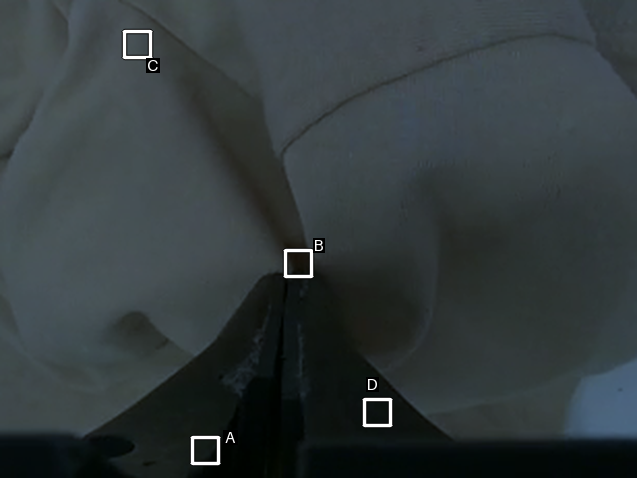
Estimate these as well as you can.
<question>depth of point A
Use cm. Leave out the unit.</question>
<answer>7.4</answer>
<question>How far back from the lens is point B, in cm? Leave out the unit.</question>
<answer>15.6</answer>
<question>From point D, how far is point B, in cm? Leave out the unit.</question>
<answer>7.1</answer>
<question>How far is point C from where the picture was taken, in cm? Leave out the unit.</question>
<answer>16.1</answer>
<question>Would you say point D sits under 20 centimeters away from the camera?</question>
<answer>Yes.</answer>
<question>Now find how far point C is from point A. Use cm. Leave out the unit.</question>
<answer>10.7</answer>
